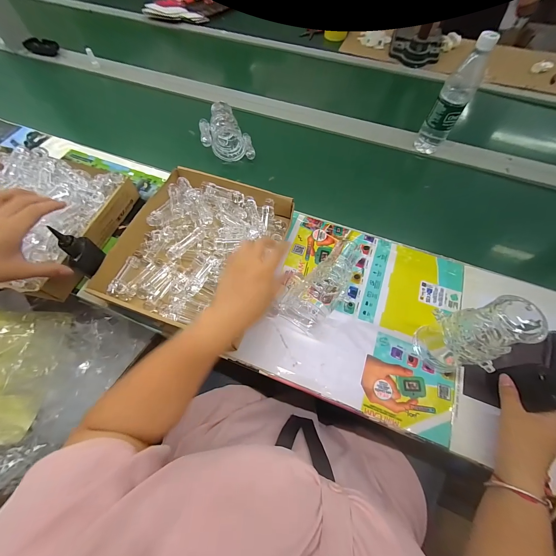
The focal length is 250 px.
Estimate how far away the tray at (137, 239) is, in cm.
48.4
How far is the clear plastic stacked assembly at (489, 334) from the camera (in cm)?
35.1
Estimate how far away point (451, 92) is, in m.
0.527
